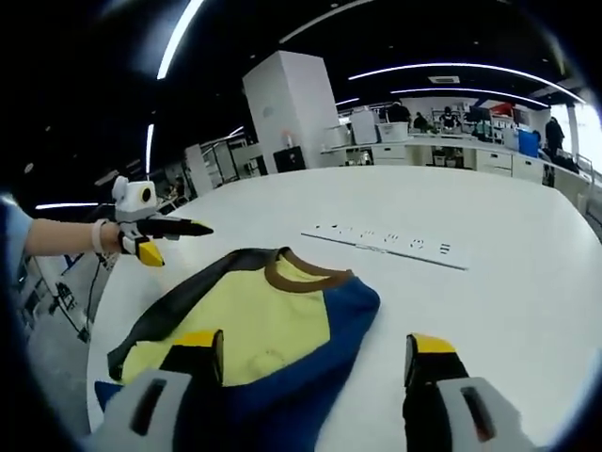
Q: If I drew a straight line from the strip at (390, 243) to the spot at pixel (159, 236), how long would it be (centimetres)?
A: 39.5 cm
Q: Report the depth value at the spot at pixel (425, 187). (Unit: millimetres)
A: 465 mm
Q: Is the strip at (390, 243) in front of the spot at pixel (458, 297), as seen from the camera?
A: No
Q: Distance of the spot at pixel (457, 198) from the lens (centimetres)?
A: 36.9 cm
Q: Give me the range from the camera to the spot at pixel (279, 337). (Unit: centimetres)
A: 17.9 cm
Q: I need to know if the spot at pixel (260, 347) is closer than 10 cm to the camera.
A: No
